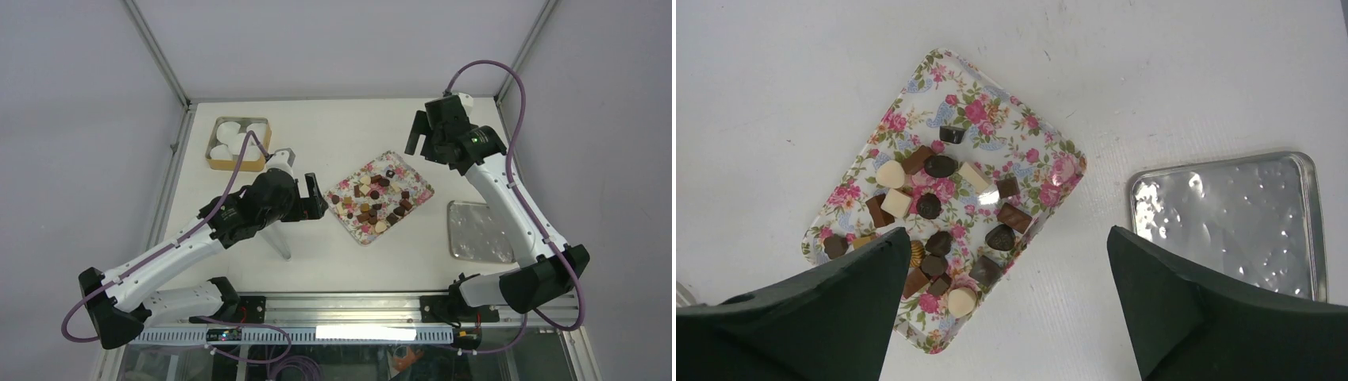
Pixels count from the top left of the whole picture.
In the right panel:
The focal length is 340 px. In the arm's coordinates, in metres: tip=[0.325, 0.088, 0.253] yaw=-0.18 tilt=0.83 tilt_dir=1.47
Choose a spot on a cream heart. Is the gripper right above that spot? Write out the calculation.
Cream heart: at (961, 302)
Spot straight below the gripper: (1030, 197)
Error right in the image ≈ -0.077 m
Error up in the image ≈ -0.117 m
Image right, in the arm's axes = (cos(yaw), sin(yaw)) = (cos(-0.18), sin(-0.18)) = (0.984, -0.179)
Image up, in the arm's axes = (-sin(yaw), cos(yaw)) = (0.179, 0.984)
Move = error right · image right + error up · image up = -0.077 · (0.984, -0.179) + (-0.117) · (0.179, 0.984) = (-0.097, -0.101) m
New position = tip + move = (0.325, 0.088) + (-0.097, -0.101) = (0.228, -0.013) m
Length of the move = √((-0.097)² + (-0.101)²) = 0.140 m
Lined up (within 0.02 m)? 0.140 ≥ 0.02, so no
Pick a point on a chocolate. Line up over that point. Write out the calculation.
Chocolate: at (928, 206)
Spot straight below the gripper: (1030, 197)
Error right in the image ≈ -0.112 m
Error up in the image ≈ -0.009 m
Image right, in the arm's axes = (cos(yaw), sin(yaw)) = (cos(-0.18), sin(-0.18)) = (0.984, -0.179)
Image up, in the arm's axes = (-sin(yaw), cos(yaw)) = (0.179, 0.984)
Move = error right · image right + error up · image up = -0.112 · (0.984, -0.179) + (-0.009) · (0.179, 0.984) = (-0.112, 0.011) m
New position = tip + move = (0.325, 0.088) + (-0.112, 0.011) = (0.213, 0.099) m
Length of the move = √((-0.112)² + 0.011²) = 0.113 m
Already lined up (within 0.02 m)? 0.113 ≥ 0.02, so no
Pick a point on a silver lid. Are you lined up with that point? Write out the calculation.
Silver lid: at (1231, 215)
Spot straight below the gripper: (1030, 197)
Error right in the image ≈ 0.216 m
Error up in the image ≈ -0.020 m
Image right, in the arm's axes = (cos(yaw), sin(yaw)) = (cos(-0.18), sin(-0.18)) = (0.984, -0.179)
Image up, in the arm's axes = (-sin(yaw), cos(yaw)) = (0.179, 0.984)
Move = error right · image right + error up · image up = 0.216 · (0.984, -0.179) + (-0.020) · (0.179, 0.984) = (0.209, -0.058) m
New position = tip + move = (0.325, 0.088) + (0.209, -0.058) = (0.534, 0.030) m
Length of the move = √(0.209² + (-0.058)²) = 0.217 m
Lined up (within 0.02 m)? 0.217 ≥ 0.02, so no
